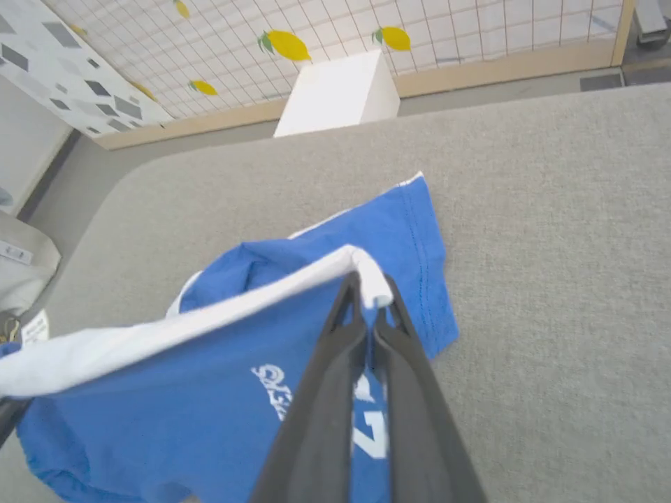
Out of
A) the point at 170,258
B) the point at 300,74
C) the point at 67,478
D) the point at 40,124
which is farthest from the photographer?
the point at 40,124

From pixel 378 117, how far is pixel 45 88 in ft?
3.916

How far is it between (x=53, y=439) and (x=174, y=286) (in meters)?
0.154

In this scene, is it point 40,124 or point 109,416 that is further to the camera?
point 40,124

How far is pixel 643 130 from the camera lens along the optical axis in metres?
0.213

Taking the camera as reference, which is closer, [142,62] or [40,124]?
[142,62]

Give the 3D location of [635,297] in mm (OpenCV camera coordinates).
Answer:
(158, 24, 170)

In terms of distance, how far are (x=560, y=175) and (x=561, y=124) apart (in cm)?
5.2

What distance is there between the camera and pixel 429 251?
0.725 ft

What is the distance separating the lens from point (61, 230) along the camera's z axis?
1.420 meters

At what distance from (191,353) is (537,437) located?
0.169 metres

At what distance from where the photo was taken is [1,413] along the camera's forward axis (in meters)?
0.210

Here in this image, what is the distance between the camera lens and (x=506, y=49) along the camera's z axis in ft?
2.156

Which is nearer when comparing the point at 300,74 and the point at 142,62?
the point at 300,74

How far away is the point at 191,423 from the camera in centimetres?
17.3

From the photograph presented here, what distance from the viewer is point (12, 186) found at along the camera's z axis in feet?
5.064

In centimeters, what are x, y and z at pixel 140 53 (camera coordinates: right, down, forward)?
(-51.9, -53.0, 93.5)

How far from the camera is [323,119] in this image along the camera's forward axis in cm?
72.0

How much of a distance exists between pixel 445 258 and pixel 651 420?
13.1 cm

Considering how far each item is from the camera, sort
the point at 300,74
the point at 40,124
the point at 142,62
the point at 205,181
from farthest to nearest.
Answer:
the point at 40,124, the point at 142,62, the point at 300,74, the point at 205,181

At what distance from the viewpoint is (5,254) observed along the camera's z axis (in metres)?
1.149

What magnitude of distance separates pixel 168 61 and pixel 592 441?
114.4cm

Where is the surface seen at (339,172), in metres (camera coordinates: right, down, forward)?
(0.004, -0.072, 0.318)
